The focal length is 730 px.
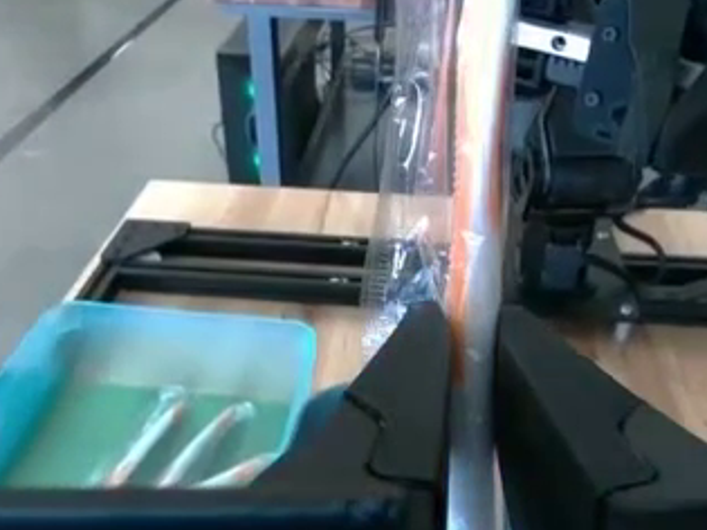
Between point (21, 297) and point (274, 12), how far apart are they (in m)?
1.091

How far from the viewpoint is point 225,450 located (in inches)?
18.85

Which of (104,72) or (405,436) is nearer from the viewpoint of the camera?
(405,436)

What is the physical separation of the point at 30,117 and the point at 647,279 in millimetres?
2917

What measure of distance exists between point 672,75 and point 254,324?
33.1cm

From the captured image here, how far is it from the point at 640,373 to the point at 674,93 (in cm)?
35.4

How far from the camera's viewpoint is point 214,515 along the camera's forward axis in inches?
1.41

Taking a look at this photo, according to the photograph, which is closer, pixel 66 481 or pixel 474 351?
pixel 474 351

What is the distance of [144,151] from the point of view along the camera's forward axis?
9.007 ft

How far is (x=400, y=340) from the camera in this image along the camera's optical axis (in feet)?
0.300

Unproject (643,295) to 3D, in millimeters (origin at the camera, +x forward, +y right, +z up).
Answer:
(584, 238, -25)

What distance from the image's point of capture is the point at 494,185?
101 millimetres

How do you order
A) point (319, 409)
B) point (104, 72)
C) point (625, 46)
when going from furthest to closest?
point (104, 72) > point (319, 409) > point (625, 46)

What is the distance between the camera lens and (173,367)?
52.6 centimetres

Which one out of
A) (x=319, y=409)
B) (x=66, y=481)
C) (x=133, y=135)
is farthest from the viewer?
(x=133, y=135)

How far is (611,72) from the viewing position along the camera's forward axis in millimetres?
249

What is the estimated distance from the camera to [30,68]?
3446 millimetres

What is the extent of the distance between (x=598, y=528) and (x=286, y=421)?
45.1cm

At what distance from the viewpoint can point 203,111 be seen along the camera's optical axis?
3064 mm

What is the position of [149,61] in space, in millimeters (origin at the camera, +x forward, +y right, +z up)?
(3534, -981, 984)

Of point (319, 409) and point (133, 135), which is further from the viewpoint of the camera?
point (133, 135)

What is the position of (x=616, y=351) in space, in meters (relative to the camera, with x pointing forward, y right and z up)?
(0.564, 0.208, -0.068)

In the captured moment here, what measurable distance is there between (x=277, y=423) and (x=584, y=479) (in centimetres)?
45.0
